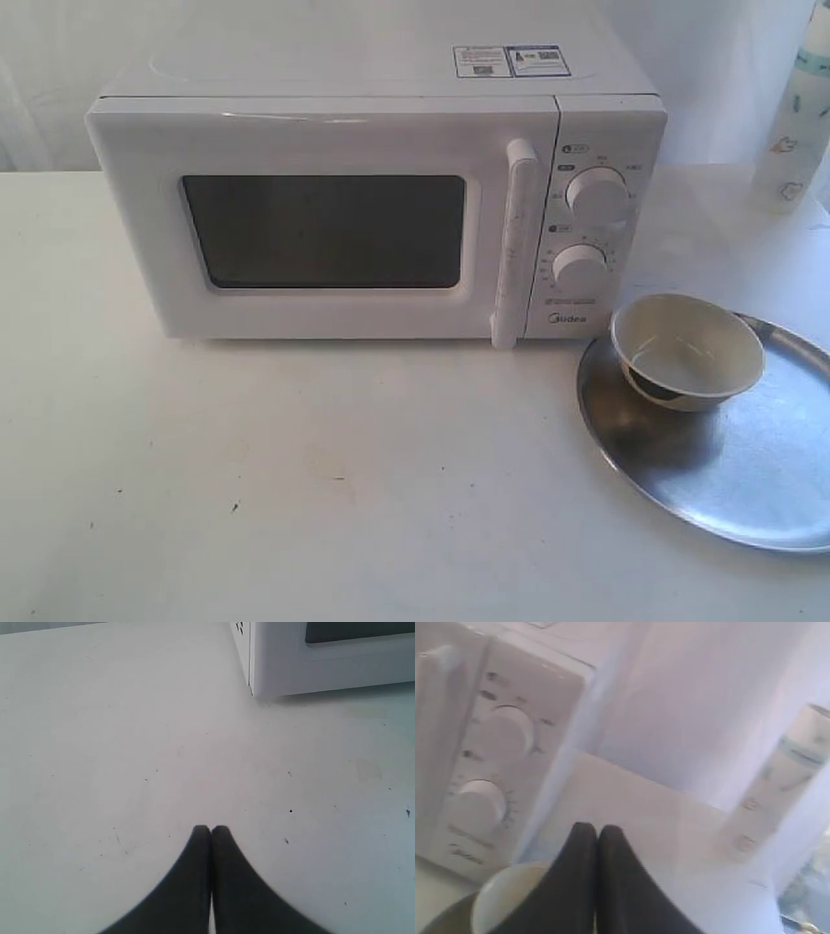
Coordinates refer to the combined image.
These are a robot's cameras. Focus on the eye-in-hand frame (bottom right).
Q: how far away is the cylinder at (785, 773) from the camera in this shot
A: Approximately 0.627 metres.
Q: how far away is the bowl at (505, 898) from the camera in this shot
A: Approximately 0.431 metres.
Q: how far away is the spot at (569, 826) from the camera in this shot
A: Approximately 0.622 metres.
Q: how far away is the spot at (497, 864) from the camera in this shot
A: Approximately 0.438 metres.
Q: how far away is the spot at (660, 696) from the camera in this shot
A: Approximately 0.798 metres.
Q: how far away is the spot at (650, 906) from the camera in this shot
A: Approximately 0.081 metres.
